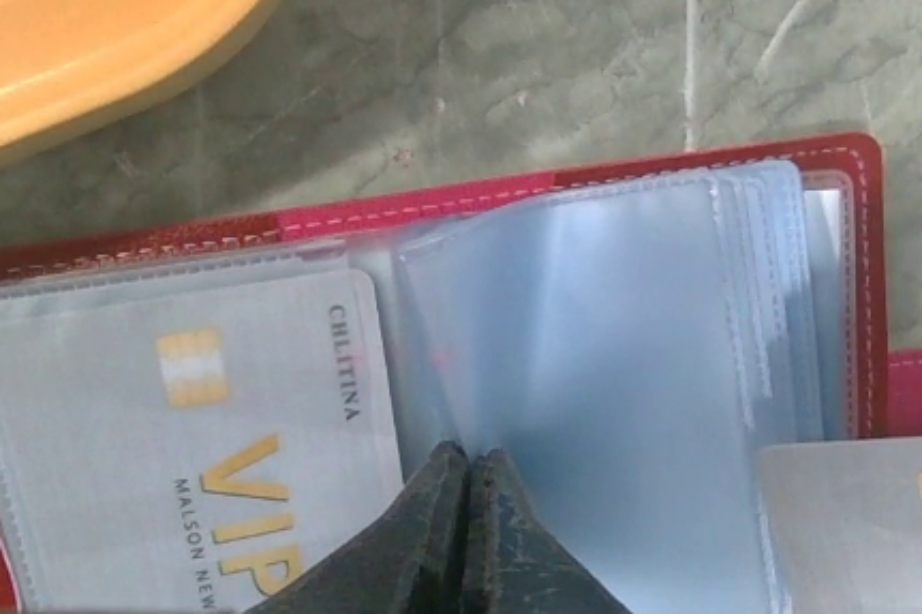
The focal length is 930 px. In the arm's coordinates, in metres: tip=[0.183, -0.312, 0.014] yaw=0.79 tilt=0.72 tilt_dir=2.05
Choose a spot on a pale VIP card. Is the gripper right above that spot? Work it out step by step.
Pale VIP card: pixel (176, 416)
Going straight down, the gripper lands at: (462, 451)
Gap right in the picture ~ -0.044 m
Gap up in the picture ~ 0.012 m
Picture right, in the arm's axes = (cos(yaw), sin(yaw)) = (cos(0.79), sin(0.79)) = (0.704, 0.710)
Picture up, in the arm's axes = (-sin(yaw), cos(yaw)) = (-0.710, 0.704)
Move = gap right * picture right + gap up * picture up = -0.044 * (0.704, 0.710) + 0.012 * (-0.710, 0.704) = (-0.039, -0.023) m
Goal = tip + move = (0.183, -0.312) + (-0.039, -0.023) = (0.144, -0.335) m
Distance to move = sqrt((-0.039)**2 + (-0.023)**2) = 0.045 m
Lined up (within 0.02 m)? 0.045 >= 0.02, so no
